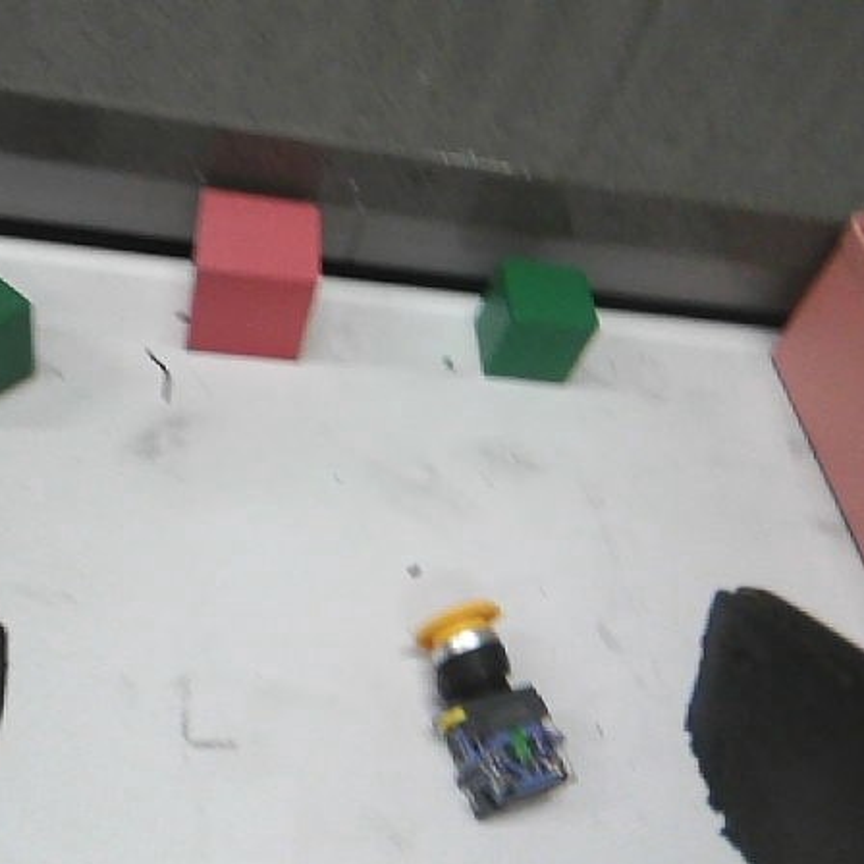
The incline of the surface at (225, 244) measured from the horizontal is 1°.
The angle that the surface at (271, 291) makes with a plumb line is 1°.
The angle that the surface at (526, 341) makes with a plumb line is 3°.
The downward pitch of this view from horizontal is 47°.
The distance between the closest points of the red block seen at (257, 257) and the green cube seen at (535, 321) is 9.6 cm.
